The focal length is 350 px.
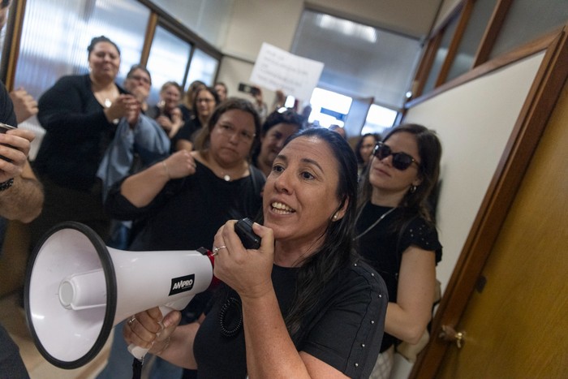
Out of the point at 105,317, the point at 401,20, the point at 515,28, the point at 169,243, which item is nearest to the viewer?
the point at 105,317

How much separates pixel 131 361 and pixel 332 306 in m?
1.15

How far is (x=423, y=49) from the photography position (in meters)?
5.35

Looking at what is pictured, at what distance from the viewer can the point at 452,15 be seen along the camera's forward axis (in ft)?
12.8

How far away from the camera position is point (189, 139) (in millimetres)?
2832

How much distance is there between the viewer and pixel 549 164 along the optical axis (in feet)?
4.11

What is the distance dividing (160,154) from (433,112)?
2210 millimetres

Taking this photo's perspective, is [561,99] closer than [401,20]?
Yes

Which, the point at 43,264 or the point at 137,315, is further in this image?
the point at 137,315

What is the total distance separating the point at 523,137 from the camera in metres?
1.35

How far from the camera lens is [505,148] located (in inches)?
56.9

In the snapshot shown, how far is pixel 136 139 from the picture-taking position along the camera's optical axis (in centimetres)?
231

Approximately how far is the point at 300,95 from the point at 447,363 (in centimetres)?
240

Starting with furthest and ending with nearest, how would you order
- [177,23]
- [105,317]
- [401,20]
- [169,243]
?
[401,20] > [177,23] > [169,243] > [105,317]

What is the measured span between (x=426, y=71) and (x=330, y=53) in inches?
76.2

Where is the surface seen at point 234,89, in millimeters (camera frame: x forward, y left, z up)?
(6117, 849, 1726)

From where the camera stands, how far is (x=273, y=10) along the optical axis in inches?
226

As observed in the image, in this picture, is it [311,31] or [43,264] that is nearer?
[43,264]

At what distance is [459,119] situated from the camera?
2170mm

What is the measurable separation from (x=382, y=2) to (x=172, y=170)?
524cm

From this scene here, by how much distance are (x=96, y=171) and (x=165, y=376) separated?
4.12ft

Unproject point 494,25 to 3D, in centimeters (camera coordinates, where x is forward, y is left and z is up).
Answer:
(215, -128, 100)

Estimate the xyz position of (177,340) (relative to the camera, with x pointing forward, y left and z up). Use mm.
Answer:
(1171, 353, -500)
